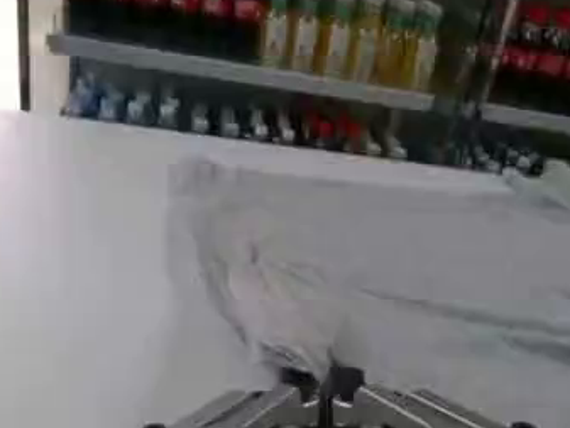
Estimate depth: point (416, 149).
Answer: ~145.3 cm.
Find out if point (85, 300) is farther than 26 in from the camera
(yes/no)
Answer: No.
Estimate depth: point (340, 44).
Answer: ~129.7 cm.
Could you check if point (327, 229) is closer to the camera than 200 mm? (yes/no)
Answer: No.
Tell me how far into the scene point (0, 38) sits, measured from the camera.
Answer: ~178.2 cm.
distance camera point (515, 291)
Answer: ~37.5 cm.
